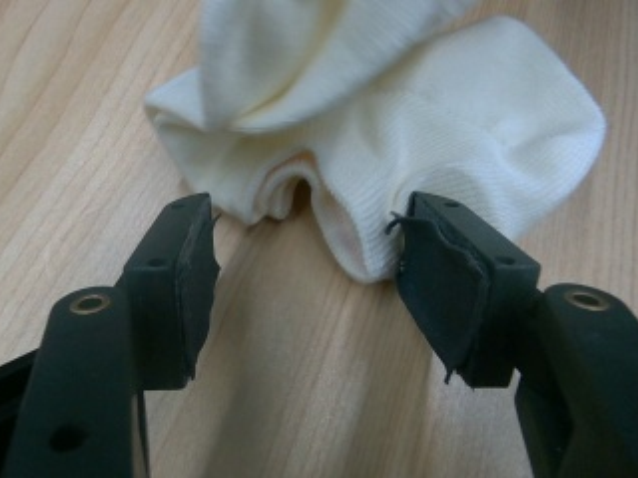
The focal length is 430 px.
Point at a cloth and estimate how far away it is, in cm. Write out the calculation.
Position in the image: (359, 106)
Endpoints: (162, 141), (601, 141)
Span in the image = 601 − 162 = 439 px
Physical span ≈ 10.3 cm
Depth = focal length × physical span ÷ span in the image = 430 × 10.3 ÷ 439 = 10.1 cm
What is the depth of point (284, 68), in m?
0.089
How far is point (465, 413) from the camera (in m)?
0.095
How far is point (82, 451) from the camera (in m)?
0.044
